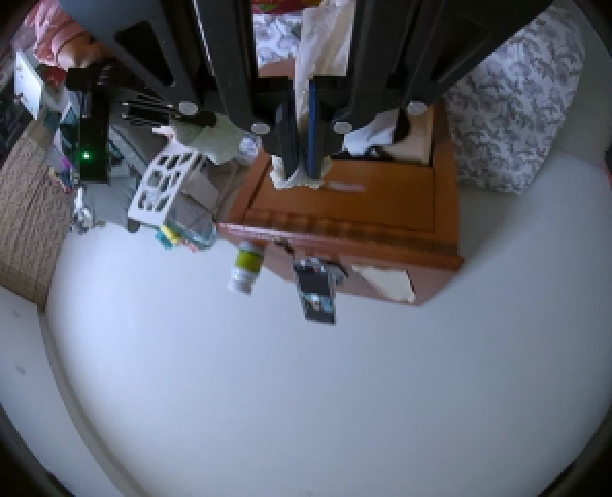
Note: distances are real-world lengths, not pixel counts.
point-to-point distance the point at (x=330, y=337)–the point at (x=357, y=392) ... 20.5 centimetres
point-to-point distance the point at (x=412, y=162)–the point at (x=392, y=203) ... 22.0 centimetres
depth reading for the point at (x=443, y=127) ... 44.1 centimetres
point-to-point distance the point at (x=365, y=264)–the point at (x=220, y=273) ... 68.7 centimetres
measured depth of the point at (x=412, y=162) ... 54.8 centimetres
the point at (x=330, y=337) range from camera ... 68.8 centimetres
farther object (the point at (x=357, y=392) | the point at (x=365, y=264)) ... the point at (x=357, y=392)
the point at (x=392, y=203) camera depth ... 41.2 centimetres
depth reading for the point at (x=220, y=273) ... 90.2 centimetres
